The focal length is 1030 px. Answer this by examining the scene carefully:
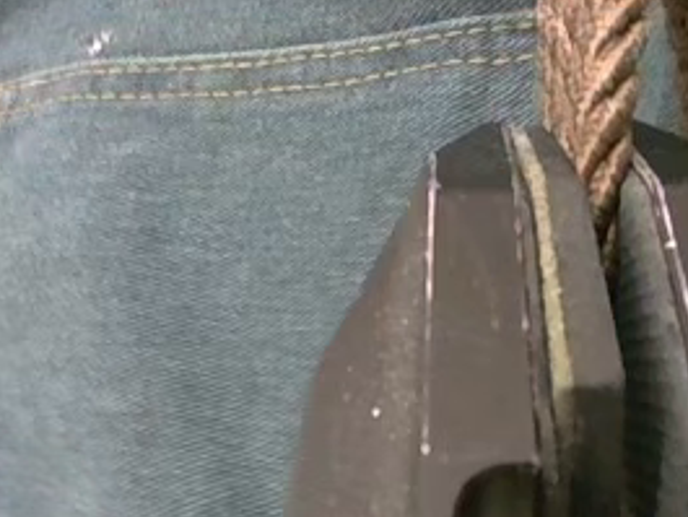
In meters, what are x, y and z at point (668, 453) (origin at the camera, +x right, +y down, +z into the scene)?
(0.020, 0.012, 0.064)

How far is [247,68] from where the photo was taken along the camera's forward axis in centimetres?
20.7

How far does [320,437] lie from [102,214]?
6.34 inches

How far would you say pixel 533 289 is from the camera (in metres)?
0.068

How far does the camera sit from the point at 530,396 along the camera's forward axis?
62mm

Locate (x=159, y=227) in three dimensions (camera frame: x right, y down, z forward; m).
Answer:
(-0.036, -0.007, 0.208)

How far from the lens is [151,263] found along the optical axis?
0.207m

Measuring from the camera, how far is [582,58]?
80 mm

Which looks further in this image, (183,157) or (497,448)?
(183,157)

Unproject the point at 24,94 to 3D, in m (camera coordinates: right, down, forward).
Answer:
(-0.072, -0.038, 0.240)

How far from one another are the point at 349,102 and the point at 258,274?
3.6 cm

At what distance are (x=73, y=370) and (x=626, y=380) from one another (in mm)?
157

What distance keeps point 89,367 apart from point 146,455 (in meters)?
0.023

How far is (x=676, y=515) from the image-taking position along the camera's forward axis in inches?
2.49

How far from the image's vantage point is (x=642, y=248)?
2.80 inches

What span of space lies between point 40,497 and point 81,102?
81 millimetres

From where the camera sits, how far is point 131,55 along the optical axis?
0.225 m

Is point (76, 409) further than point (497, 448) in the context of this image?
Yes

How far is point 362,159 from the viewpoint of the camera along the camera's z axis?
18.7cm

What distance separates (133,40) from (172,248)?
0.166 feet
